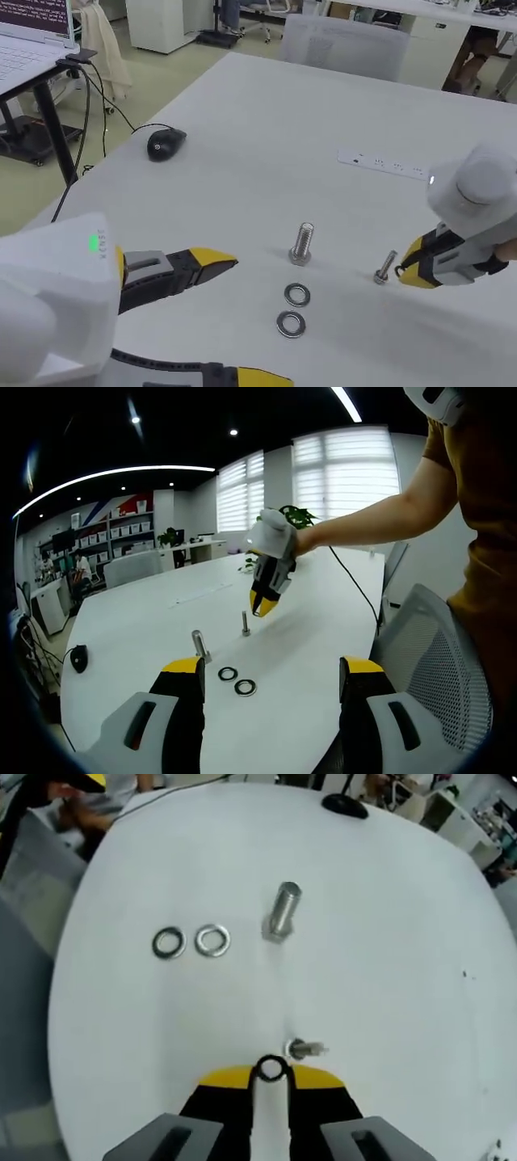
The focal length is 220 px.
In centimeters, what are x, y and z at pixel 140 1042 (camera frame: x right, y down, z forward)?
(-10.7, 6.7, 17.1)

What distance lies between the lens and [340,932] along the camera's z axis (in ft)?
0.770

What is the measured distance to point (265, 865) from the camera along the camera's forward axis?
26.0 centimetres

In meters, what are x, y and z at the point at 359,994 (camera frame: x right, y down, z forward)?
(0.104, 0.028, 0.210)

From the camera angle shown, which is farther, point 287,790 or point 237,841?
point 287,790

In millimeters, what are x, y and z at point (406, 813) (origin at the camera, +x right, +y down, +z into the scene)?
(1282, -1369, 1239)

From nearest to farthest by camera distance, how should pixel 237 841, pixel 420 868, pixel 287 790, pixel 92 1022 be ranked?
pixel 92 1022, pixel 237 841, pixel 420 868, pixel 287 790

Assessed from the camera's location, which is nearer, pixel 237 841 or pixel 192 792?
pixel 237 841

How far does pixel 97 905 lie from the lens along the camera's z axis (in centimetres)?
21.7

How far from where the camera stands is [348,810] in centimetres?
34.0

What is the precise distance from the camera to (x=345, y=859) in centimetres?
28.7

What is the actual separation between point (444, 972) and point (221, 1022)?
1.030ft

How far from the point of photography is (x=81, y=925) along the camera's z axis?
0.671ft

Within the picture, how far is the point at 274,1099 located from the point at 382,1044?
0.123 metres

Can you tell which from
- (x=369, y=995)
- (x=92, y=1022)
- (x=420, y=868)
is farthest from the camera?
(x=420, y=868)

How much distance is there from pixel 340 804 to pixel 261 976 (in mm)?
397

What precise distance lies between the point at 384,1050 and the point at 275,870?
24.4cm

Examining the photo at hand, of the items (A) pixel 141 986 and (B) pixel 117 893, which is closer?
(A) pixel 141 986

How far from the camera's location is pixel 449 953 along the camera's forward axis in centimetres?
25.4

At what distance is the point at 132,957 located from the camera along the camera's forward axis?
0.650 feet

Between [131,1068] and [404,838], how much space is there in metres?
0.632

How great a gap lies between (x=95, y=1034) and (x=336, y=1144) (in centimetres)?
22.0

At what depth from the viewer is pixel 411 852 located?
1.131 ft
